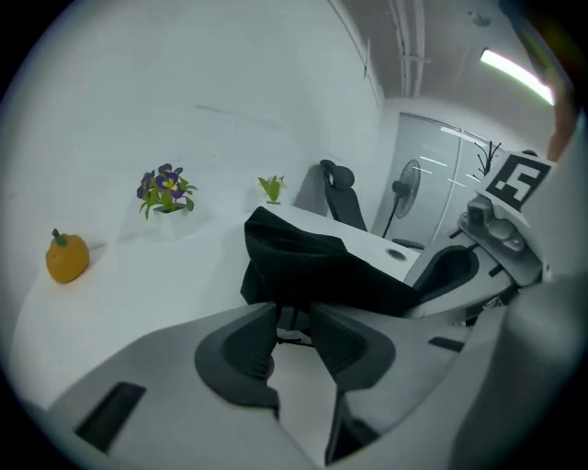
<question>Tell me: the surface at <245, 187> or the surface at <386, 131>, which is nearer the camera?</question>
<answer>the surface at <245, 187></answer>
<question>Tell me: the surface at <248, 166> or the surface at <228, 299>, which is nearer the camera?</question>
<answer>the surface at <228, 299></answer>
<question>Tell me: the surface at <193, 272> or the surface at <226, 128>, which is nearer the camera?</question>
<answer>the surface at <193, 272></answer>
